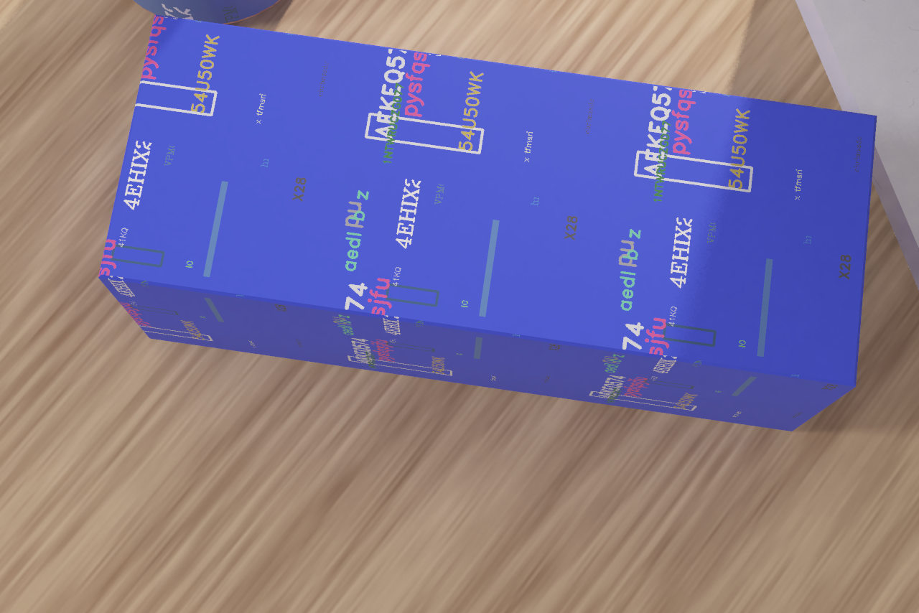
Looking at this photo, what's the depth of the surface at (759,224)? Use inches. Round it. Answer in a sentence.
The distance between the lens and the surface at (759,224) is 15 in.

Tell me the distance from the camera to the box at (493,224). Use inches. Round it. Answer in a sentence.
By my estimate, the box at (493,224) is 15 in from the camera.

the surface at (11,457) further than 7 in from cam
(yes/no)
Yes

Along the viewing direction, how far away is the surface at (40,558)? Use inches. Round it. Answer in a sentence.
The surface at (40,558) sits 17 in from the camera.

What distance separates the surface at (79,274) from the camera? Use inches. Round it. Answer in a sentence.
Seen from the camera, the surface at (79,274) lies at a depth of 18 in.

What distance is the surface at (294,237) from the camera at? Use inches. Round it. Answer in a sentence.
The distance from the camera to the surface at (294,237) comes out to 15 in.

